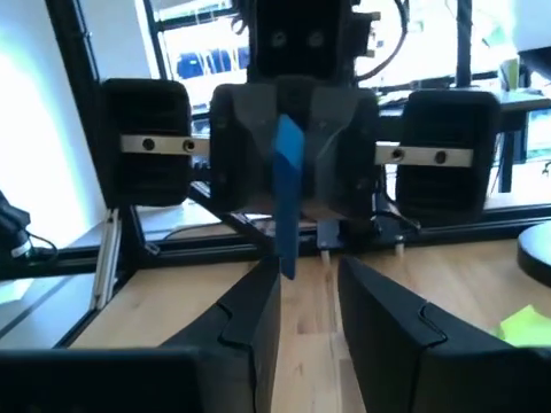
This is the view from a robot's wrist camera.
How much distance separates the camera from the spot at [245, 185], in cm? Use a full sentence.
The estimated depth of the spot at [245, 185] from the camera is 16.6 centimetres.
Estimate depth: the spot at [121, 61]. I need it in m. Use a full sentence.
The spot at [121, 61] sits 3.051 metres from the camera.
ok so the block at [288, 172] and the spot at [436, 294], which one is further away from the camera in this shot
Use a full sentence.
Checking the block at [288, 172] against the spot at [436, 294], the farther from the camera turns out to be the spot at [436, 294].
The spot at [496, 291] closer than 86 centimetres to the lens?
Yep.
